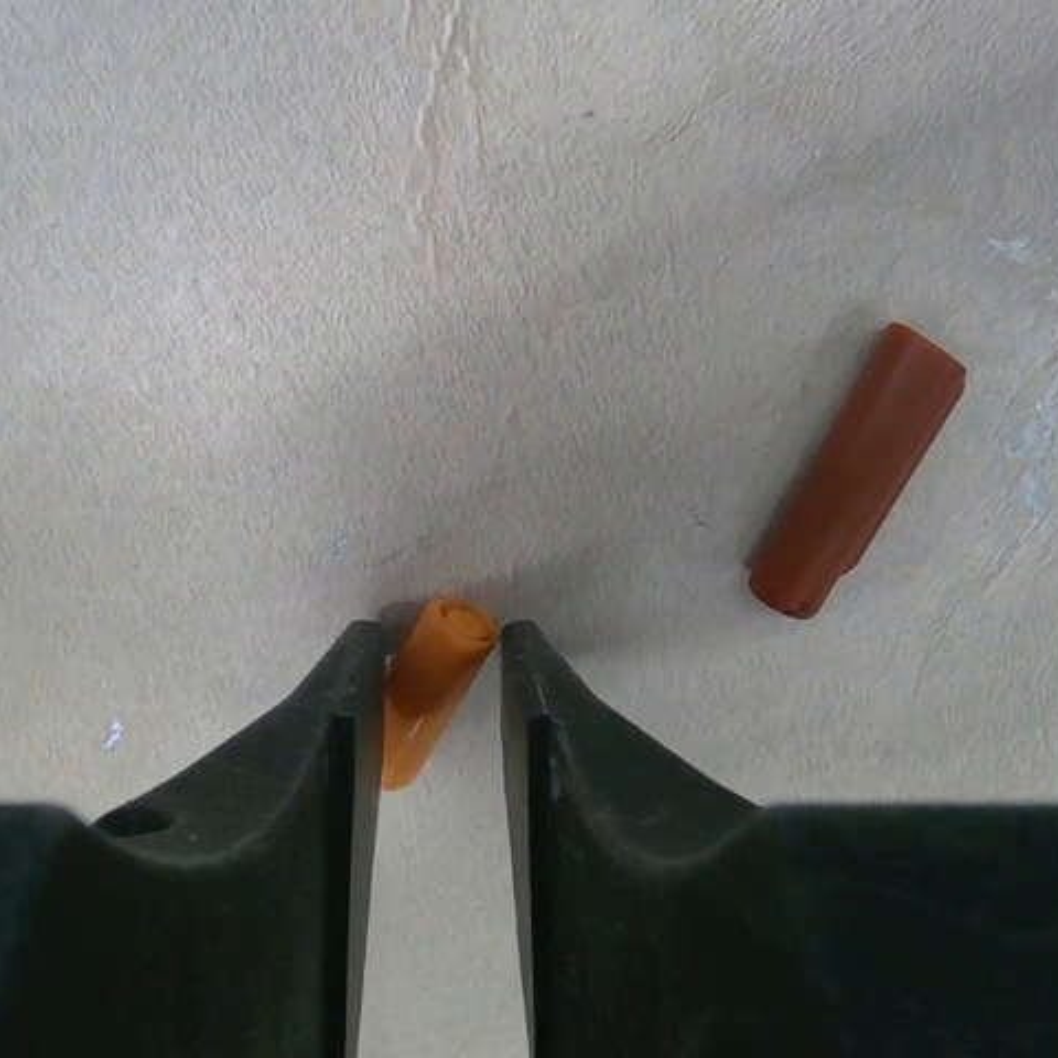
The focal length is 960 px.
Taking the orange cap seen at (415,717) as reference, does the dark red-brown cap seen at (856,470) lie to the right or left of it in the picture?
Answer: Right.
In the displayed image, does the orange cap seen at (415,717) lie down or up relative to the dark red-brown cap seen at (856,470)?
Answer: Down.
